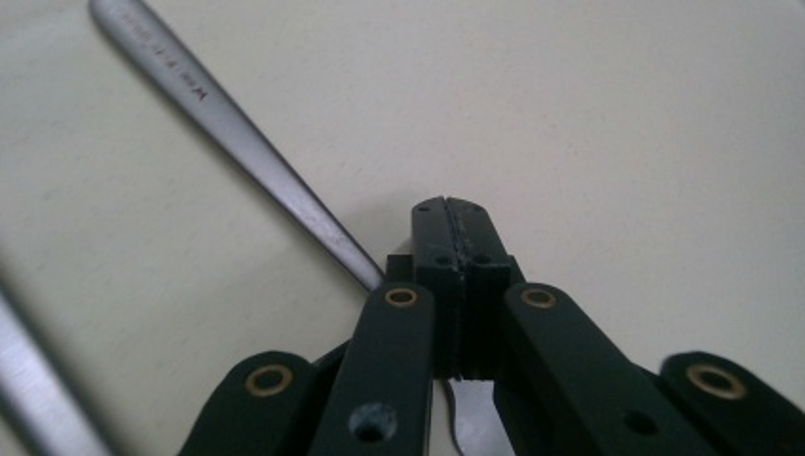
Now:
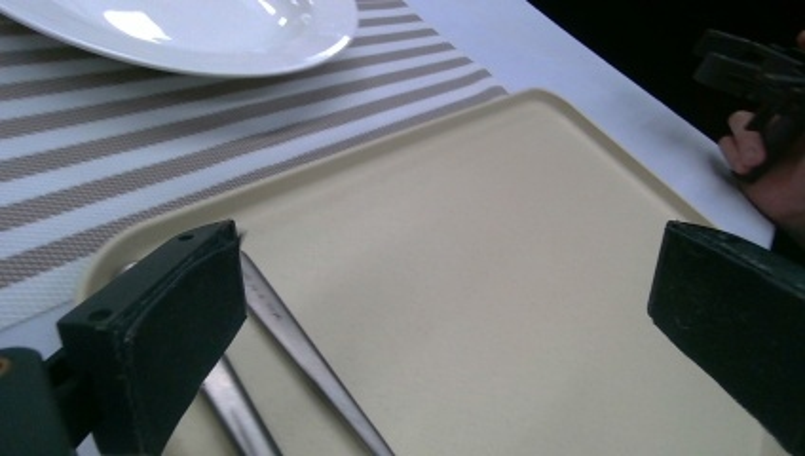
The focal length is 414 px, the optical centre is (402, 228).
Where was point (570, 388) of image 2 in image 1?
[601, 249]
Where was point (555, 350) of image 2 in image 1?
[583, 195]
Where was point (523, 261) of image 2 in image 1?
[545, 58]
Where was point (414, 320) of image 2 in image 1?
[355, 154]
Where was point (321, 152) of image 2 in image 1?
out of view
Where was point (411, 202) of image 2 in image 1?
out of view
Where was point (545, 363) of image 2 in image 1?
[567, 215]
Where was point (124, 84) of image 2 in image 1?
out of view
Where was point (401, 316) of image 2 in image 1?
[332, 149]
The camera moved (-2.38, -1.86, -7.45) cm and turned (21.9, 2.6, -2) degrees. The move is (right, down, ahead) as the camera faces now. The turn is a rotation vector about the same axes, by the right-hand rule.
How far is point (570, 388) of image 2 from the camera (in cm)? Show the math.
Match in image 1: (601, 249)
Lens distortion: small
Corrected for the turn = (601, 249) rotated by (-21.9, -2.6, 2) degrees = (593, 425)
Disparity in y = 425 − 388 = 37 px
Pixels from centre = 425 − 228 = 197 px
Depth = (focal length × move down − pixels from centre × move ahead) / disparity = (414 × (-1.86) − 197 × (-7.45)) / 37 = (-770.04 − (-1467.65)) / 37 = 697.61 / 37 = 18.9 cm
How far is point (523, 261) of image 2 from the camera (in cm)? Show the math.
Match in image 1: (545, 58)
Lens distortion: small
Corrected for the turn = (545, 58) rotated by (-21.9, -2.6, 2) degrees = (517, 230)
Disparity in y = 230 − 261 = -31 px
Pixels from centre = 230 − 228 = 2 px
Depth = (focal length × move down − pixels from centre × move ahead) / disparity = (414 × (-1.86) − 2 × (-7.45)) / (-31) = (-770.04 − (-14.9)) / (-31) = -755.14 / (-31) = 24.4 cm
